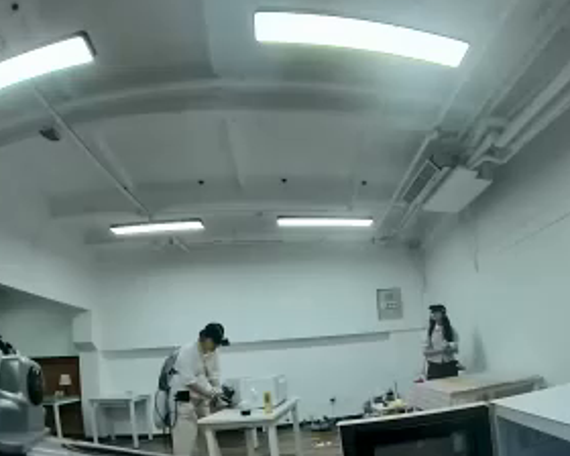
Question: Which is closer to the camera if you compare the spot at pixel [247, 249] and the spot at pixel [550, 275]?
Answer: the spot at pixel [550, 275]

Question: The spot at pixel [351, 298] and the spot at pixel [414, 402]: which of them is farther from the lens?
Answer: the spot at pixel [351, 298]

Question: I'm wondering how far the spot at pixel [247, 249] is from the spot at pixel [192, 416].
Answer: 309cm

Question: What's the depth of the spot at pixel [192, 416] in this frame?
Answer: 275cm

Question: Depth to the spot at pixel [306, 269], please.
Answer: 527cm

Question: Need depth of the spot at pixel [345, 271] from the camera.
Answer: 520cm

